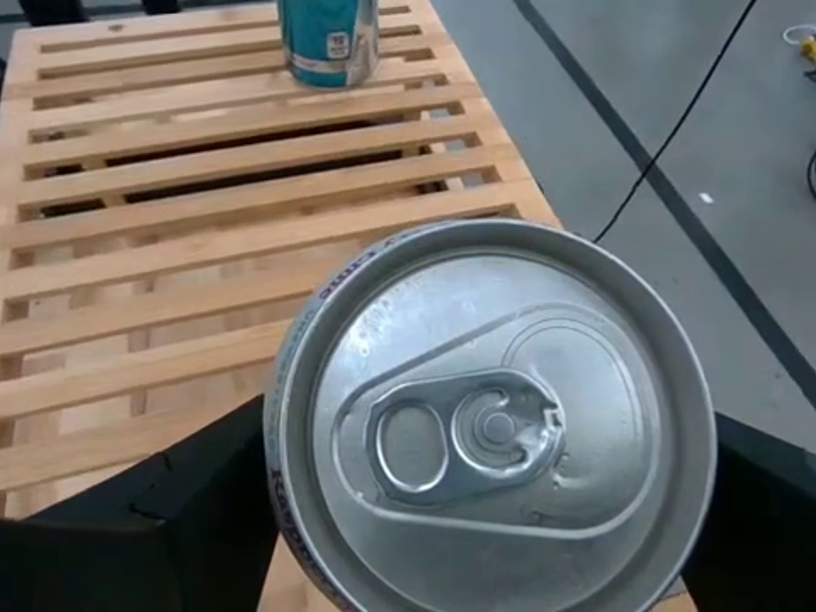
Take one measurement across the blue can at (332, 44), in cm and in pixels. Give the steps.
Physical size ≈ 4.8 cm
Edge pixels: (284, 44), (376, 44)
Apparent size = 376 - 284 = 92 px
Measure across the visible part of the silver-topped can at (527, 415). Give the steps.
Physical size ≈ 6.1 cm
Edge pixels: (266, 415), (711, 415)
Apparent size = 711 - 266 = 445 px
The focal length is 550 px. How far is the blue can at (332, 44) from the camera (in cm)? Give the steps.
Depth = focal length * physical size / apparent size = 550 * 4.8 / 92 = 28.7 cm
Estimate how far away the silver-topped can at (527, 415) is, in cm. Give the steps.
Depth = focal length * physical size / apparent size = 550 * 6.1 / 445 = 7.5 cm
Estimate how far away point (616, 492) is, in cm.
7.1
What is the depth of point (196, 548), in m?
0.066
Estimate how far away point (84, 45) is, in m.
0.322
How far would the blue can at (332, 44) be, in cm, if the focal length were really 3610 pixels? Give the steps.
Depth = focal length * physical size / apparent size = 3610 * 4.8 / 92 = 188.3 cm
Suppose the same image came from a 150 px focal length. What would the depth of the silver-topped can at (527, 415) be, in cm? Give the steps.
Depth = focal length * physical size / apparent size = 150 * 6.1 / 445 = 2.1 cm
